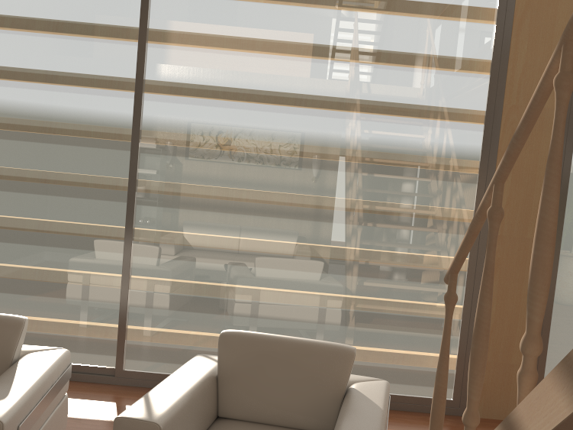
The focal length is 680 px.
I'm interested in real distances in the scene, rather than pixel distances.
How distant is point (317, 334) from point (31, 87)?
2.34 meters

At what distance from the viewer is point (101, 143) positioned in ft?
13.8

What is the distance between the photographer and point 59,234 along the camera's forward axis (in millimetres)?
4233

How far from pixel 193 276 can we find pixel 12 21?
1.90m

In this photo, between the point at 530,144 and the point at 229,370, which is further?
the point at 530,144

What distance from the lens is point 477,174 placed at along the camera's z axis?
4.17 metres

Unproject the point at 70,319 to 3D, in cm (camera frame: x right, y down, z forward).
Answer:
(-137, 66, 427)

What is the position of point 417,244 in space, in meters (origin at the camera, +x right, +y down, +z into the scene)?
(0.81, 0.18, 4.19)

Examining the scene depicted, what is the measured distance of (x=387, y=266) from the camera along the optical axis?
4.20m

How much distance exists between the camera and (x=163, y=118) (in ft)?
13.7

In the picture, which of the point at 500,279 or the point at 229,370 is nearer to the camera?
the point at 229,370

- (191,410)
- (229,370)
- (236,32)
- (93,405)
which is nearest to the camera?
(191,410)

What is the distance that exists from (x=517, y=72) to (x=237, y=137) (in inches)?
68.8

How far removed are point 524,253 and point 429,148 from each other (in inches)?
34.9

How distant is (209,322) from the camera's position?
13.9 feet

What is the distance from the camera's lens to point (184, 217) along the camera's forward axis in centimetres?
420

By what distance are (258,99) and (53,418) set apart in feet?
7.31

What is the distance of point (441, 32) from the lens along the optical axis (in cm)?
412

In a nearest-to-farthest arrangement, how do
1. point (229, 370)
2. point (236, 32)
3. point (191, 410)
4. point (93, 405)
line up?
point (191, 410) < point (229, 370) < point (93, 405) < point (236, 32)

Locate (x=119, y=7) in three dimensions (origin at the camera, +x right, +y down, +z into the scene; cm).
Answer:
(-101, -126, 415)

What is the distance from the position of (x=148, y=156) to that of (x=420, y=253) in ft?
5.85

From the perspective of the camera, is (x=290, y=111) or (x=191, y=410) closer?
(x=191, y=410)

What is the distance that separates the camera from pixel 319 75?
414cm
